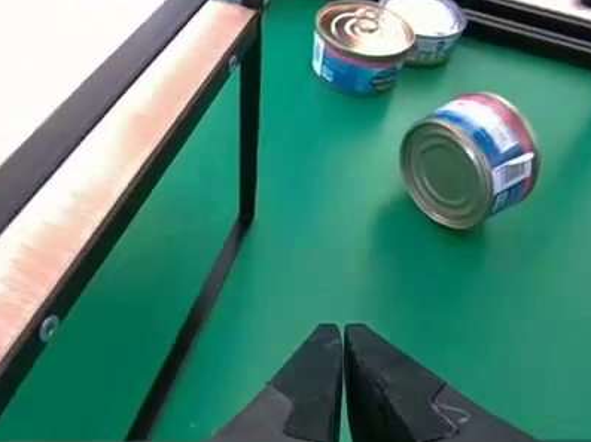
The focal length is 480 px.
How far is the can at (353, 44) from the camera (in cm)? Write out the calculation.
True size: about 7.9 cm
Edges: (314, 27), (400, 66)
Apparent size = sqrt((400 - 314)^2 + (66 - 27)^2) = 94 px
Depth = focal length * true size / apparent size = 480 * 7.9 / 94 = 40.3 cm
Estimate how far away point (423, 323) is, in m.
0.297
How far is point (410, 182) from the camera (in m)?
0.343
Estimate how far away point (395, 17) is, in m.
0.422
